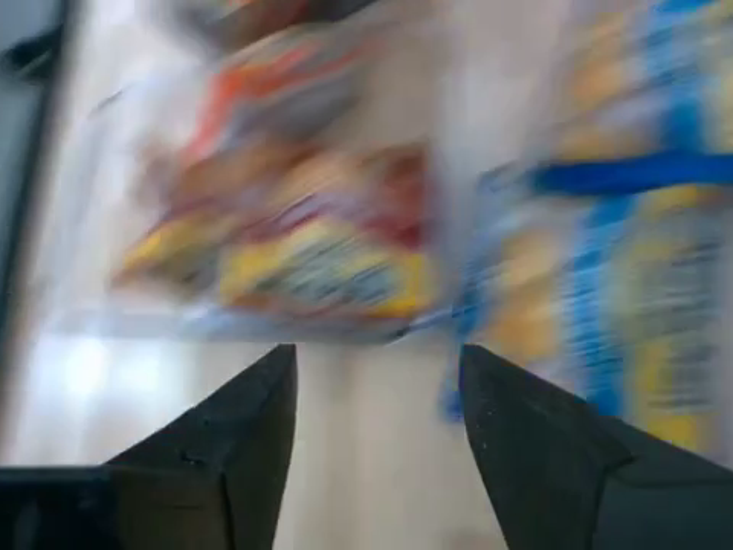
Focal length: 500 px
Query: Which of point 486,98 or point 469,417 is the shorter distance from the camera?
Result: point 469,417
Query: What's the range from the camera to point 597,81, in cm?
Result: 26.1
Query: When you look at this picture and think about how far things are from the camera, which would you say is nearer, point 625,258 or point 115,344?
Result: point 625,258
